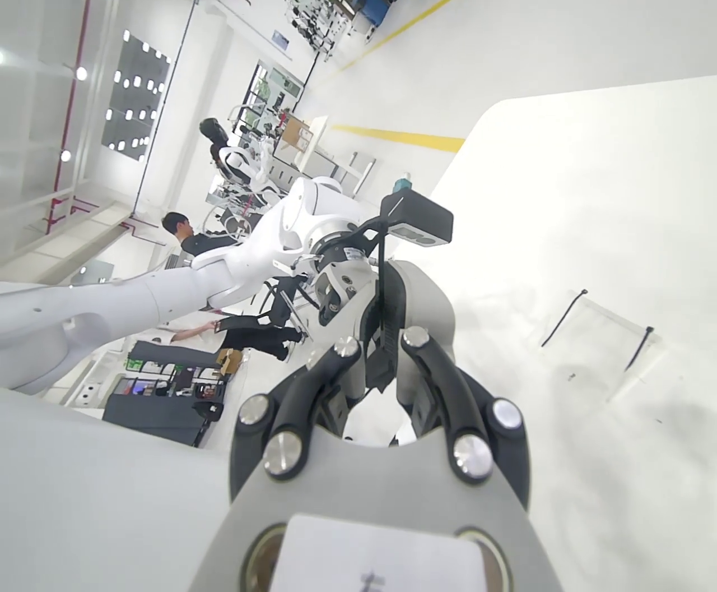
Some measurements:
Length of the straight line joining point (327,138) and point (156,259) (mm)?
I'd say 4712 millimeters.
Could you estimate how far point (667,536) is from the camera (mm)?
218 millimeters from the camera.
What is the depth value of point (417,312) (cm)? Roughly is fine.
10 centimeters, roughly.
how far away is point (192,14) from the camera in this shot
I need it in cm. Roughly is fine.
The camera is 489 centimeters from point (192,14).
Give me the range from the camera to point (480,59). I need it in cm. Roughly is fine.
Roughly 181 centimeters.
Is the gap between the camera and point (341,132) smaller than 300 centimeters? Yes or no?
No
